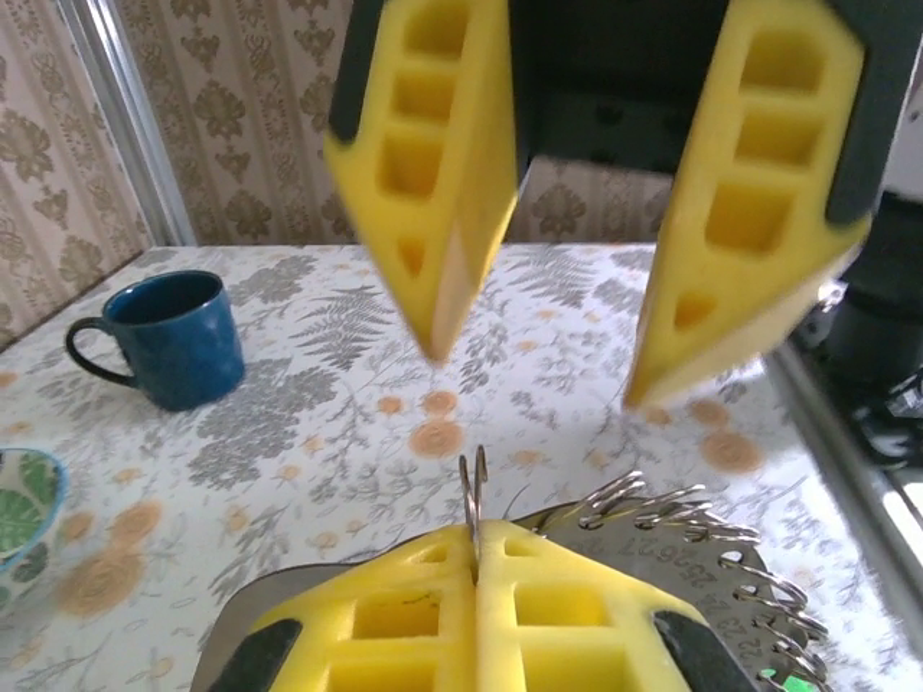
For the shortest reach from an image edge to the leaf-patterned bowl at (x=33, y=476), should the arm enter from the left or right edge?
Left
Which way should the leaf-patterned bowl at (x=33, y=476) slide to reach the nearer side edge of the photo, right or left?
Left
